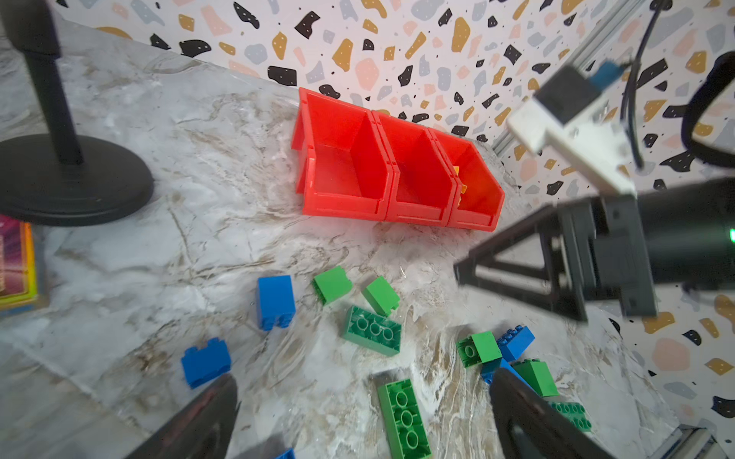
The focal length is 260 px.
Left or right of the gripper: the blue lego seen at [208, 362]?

Left

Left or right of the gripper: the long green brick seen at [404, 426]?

Right

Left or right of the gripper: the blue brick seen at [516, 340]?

Right

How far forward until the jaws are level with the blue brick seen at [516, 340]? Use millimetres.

196 millimetres

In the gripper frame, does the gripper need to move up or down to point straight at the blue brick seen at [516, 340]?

Down

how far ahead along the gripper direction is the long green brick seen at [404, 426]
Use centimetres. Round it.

8 centimetres

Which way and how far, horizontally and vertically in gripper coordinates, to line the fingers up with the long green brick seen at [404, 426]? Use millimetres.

42 millimetres right, 169 millimetres down

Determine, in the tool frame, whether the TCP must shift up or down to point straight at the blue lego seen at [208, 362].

Down

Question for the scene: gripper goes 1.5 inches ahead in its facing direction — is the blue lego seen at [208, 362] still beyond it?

Yes

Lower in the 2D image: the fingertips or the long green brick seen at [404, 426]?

The long green brick seen at [404, 426]

